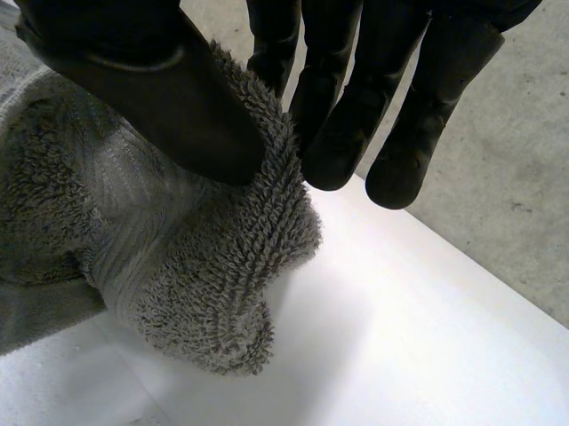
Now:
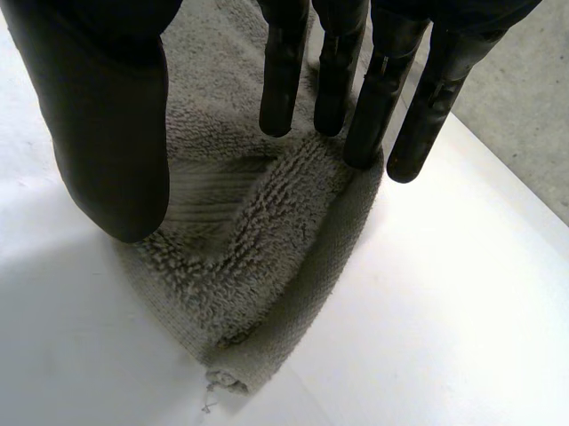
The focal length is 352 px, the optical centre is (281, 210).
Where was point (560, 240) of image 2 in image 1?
[528, 321]
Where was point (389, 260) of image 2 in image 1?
[369, 386]
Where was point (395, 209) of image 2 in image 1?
[366, 328]
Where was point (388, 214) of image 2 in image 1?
[361, 335]
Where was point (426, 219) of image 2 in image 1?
[397, 332]
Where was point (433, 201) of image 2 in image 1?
[401, 310]
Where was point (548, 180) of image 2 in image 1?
[503, 262]
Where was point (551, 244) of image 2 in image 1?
[520, 328]
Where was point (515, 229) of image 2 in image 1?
[483, 320]
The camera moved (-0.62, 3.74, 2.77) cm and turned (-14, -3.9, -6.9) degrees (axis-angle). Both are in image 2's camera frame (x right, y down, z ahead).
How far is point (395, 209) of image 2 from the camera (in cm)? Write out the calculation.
Same point in image 1: (366, 328)
Lens distortion: small
Without the rotation = (366, 328) rotated by (14, 3.9, 6.9) degrees = (377, 250)
Shift in y = 250 - 209 = 41 px
Pixels from centre = 250 - 210 = 40 px
Depth = (focal length * move down - pixels from centre * move ahead) / shift = (352 * 3.74 - 40 * 2.77) / 41 = (1316.48 - 110.8) / 41 = 1205.68 / 41 = 29.4 cm
